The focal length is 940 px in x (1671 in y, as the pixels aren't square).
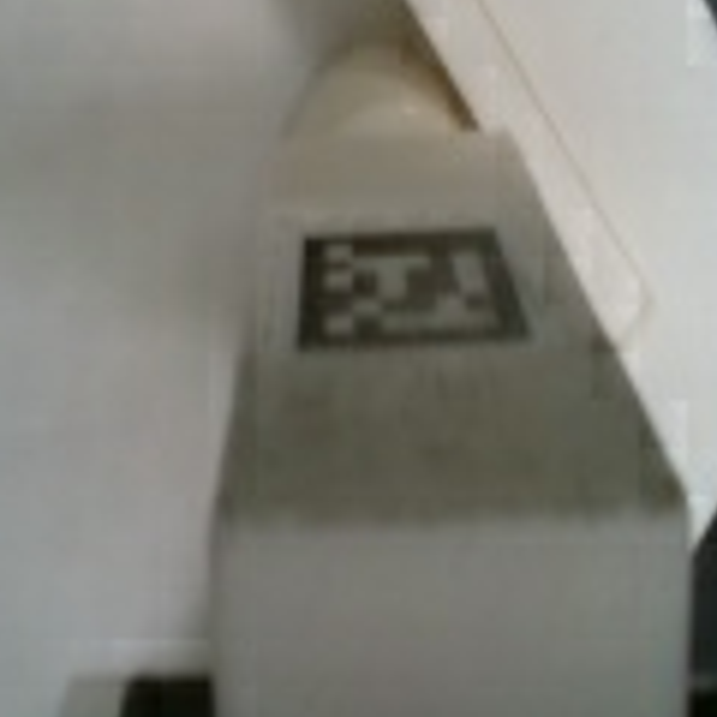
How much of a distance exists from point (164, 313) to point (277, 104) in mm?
27

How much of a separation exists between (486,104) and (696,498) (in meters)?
0.045

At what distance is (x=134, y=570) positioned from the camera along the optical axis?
16.4cm

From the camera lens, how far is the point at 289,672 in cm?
6.1

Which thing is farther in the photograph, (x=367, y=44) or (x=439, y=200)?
(x=367, y=44)

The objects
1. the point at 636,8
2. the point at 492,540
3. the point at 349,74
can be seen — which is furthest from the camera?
the point at 349,74

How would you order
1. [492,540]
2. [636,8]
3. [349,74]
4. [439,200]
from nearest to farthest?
[492,540] → [439,200] → [636,8] → [349,74]

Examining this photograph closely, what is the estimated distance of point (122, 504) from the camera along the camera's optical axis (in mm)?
162

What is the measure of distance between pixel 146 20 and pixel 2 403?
0.044 m

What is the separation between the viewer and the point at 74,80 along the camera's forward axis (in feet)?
0.487

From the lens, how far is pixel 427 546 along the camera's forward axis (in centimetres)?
6.0

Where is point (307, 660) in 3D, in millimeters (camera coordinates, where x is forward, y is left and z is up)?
(61, 3, -11)

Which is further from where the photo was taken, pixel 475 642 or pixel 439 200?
pixel 439 200

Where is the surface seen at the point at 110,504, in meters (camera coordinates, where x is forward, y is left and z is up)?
(0.162, 0.042, -0.014)

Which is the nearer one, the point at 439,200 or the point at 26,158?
the point at 439,200

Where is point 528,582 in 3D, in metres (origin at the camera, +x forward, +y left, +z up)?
(0.061, -0.011, -0.008)

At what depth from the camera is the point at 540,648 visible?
6.2cm

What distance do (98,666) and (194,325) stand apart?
0.127ft

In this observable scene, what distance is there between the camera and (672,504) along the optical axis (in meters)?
0.062

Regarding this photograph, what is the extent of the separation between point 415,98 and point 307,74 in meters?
0.023

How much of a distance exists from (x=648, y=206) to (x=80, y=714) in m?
0.084

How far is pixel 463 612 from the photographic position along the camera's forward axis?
0.061 meters

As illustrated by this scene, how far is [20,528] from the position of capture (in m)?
0.162
